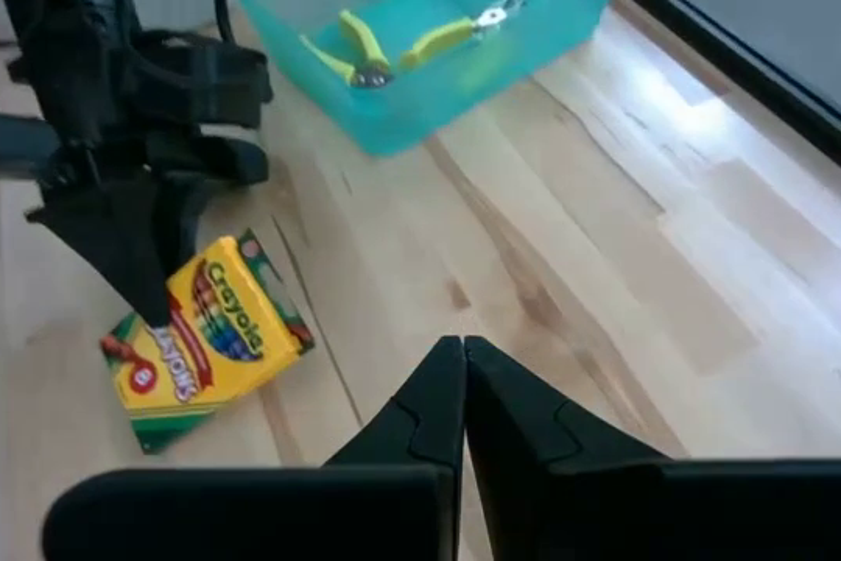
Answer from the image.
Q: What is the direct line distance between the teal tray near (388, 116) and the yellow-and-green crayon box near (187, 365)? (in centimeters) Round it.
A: That's roughly 20 centimeters.
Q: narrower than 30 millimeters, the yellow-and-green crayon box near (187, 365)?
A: No
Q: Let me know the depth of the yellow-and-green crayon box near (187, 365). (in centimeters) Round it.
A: Around 26 centimeters.
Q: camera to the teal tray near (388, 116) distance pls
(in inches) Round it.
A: Close to 13 inches.
